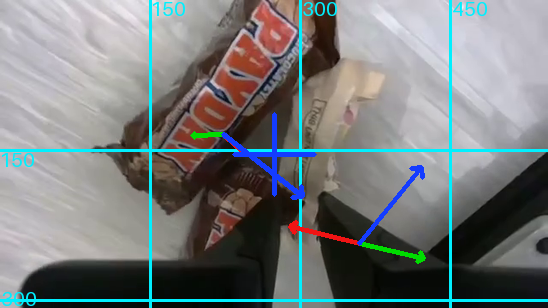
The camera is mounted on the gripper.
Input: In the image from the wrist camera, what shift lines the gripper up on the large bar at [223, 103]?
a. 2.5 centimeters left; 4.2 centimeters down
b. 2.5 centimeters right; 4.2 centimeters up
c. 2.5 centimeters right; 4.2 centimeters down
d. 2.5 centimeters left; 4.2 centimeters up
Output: d
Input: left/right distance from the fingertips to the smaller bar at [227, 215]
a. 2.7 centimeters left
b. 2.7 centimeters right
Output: a
